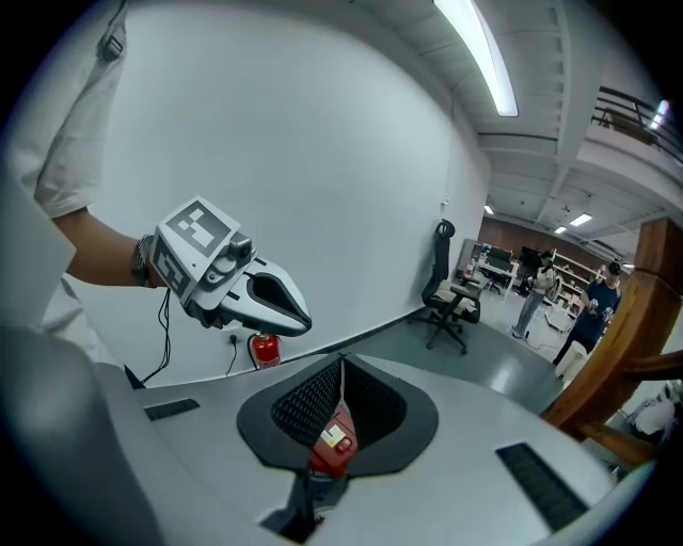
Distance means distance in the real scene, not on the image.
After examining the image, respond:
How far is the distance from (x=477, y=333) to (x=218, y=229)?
2.477 meters

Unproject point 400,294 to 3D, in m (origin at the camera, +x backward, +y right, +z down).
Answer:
(-1.480, 0.543, 0.192)

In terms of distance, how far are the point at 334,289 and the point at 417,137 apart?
4.124 ft

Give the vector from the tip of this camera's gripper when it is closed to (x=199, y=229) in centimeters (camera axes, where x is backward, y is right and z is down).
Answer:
(-1.6, -13.2, -9.6)

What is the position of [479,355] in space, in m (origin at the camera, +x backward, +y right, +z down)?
(-1.272, 1.408, 0.839)

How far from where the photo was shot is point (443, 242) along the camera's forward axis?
4.649 feet

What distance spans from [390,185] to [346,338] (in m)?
1.175

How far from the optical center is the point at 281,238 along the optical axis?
71.1cm

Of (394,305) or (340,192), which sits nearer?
(340,192)

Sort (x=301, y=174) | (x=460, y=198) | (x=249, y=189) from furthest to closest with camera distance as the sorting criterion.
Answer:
(x=460, y=198) > (x=301, y=174) > (x=249, y=189)

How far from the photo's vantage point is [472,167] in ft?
5.037

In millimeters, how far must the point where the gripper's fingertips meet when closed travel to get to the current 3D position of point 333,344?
1196

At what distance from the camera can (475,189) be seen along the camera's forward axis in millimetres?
1773

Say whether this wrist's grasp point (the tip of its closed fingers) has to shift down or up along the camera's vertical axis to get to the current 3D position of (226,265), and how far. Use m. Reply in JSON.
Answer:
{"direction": "up", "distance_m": 0.063}

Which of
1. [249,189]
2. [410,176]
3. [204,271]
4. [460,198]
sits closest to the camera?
[204,271]

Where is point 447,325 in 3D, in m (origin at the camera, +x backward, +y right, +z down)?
(-1.485, 1.092, 0.537)

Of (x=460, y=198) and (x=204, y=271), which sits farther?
(x=460, y=198)

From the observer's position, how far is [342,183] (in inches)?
30.28

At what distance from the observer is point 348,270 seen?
100.7 cm

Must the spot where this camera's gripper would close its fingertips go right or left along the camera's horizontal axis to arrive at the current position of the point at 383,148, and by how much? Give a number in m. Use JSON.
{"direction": "right", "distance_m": 0.247}

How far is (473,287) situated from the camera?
180.1 centimetres

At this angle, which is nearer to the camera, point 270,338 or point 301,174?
point 301,174

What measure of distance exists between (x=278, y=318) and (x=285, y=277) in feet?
0.196

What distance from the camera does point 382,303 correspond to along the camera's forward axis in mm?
1357

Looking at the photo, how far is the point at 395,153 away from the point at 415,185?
0.307 metres

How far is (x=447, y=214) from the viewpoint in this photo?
1.487 meters

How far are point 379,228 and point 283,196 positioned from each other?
62.5 cm
